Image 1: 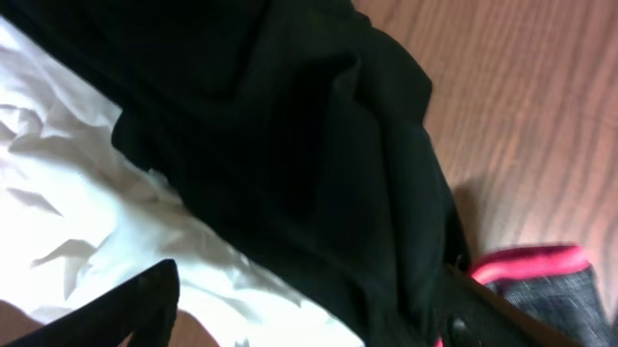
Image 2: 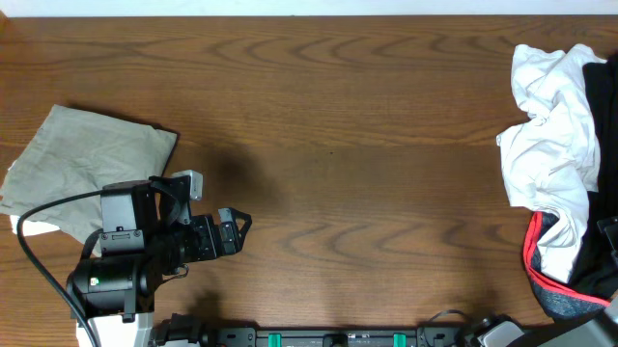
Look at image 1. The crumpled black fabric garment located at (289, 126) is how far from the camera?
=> 17.6 centimetres
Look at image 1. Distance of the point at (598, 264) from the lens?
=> 18.7 centimetres
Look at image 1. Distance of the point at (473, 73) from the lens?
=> 19.5 centimetres
